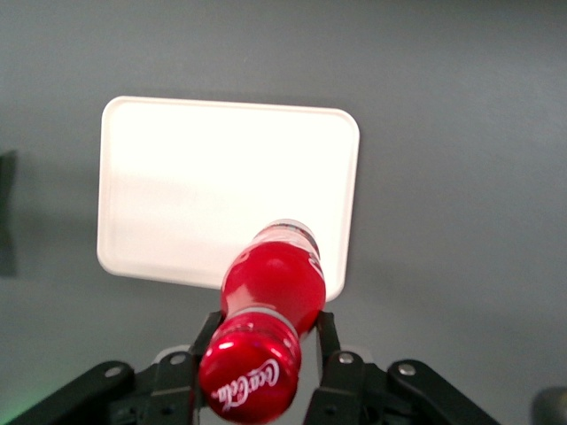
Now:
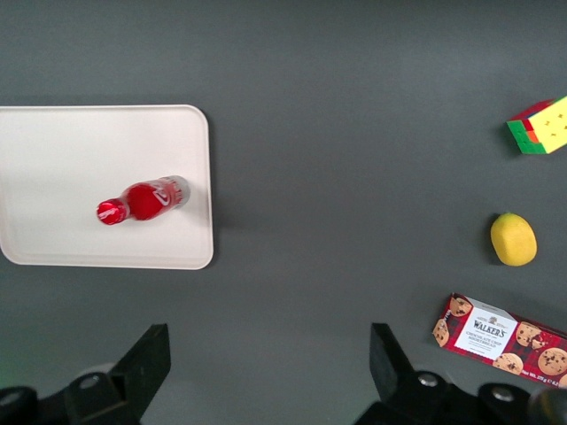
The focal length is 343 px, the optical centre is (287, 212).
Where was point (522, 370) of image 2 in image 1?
out of view
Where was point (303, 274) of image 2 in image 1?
[449, 321]
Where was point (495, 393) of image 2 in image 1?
on the gripper
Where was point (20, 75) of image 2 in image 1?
[156, 66]
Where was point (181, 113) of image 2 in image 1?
[329, 120]
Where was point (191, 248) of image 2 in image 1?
hidden
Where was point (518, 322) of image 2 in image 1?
out of view
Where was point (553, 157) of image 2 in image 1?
out of view
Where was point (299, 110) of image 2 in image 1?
[470, 127]
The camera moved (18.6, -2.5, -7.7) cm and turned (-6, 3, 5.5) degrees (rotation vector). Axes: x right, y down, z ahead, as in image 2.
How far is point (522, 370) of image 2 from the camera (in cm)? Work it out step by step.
In image 1: out of view, so can't triangulate
Depth ≈ 53.7 cm
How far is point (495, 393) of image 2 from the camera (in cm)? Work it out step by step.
In image 1: it moves with the camera, so can't triangulate
Depth ≈ 8.9 cm
